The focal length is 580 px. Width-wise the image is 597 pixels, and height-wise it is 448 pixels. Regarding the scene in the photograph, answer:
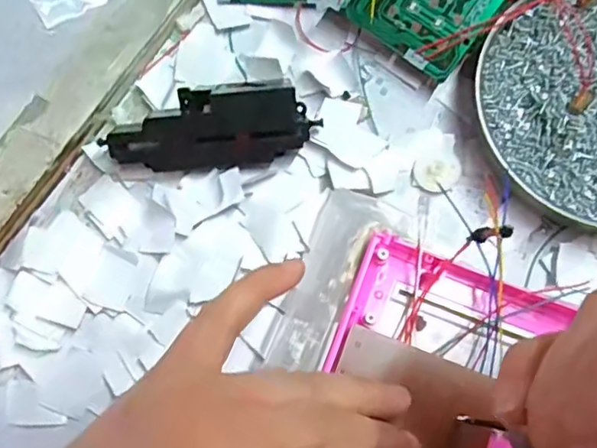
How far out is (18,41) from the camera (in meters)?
0.30

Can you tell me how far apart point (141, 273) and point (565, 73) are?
0.802 feet

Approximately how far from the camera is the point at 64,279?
278 mm

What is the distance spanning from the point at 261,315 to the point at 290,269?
6.7 centimetres

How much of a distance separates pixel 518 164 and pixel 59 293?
23.9cm

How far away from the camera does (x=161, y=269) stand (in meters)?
0.28

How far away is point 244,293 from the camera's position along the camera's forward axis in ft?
0.69

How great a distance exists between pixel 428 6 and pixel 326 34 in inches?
2.24

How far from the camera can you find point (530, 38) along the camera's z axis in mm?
311

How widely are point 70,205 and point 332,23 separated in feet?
0.57

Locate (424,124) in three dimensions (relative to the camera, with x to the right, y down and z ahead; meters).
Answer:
(0.067, -0.053, 0.312)

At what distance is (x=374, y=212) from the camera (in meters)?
0.27

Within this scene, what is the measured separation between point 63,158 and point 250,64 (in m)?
0.11

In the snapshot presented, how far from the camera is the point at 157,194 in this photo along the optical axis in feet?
0.95

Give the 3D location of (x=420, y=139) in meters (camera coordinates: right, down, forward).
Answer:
(0.065, -0.045, 0.309)

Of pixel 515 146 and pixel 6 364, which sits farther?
pixel 515 146

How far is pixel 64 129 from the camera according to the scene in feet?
0.96

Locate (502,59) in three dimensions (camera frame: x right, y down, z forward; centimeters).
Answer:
(10.8, -8.7, 30.9)

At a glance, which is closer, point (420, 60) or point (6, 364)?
point (6, 364)

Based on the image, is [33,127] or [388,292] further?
[33,127]

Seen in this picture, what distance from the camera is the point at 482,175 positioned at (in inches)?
12.17
